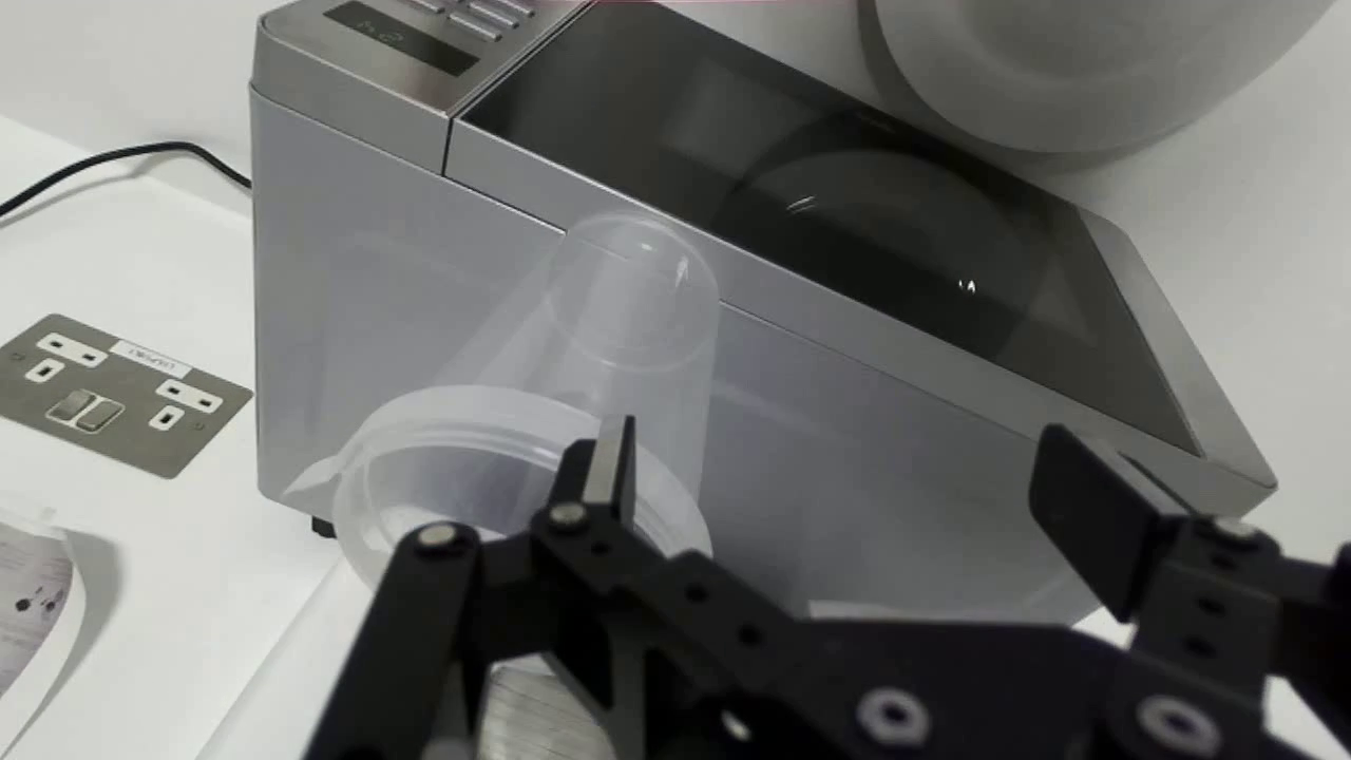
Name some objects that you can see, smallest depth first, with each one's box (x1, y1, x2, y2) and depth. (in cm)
1. silver microwave: [251, 0, 1276, 622], 28.4 cm
2. white round object: [875, 0, 1332, 152], 42.8 cm
3. metal wall socket: [0, 315, 252, 478], 47.8 cm

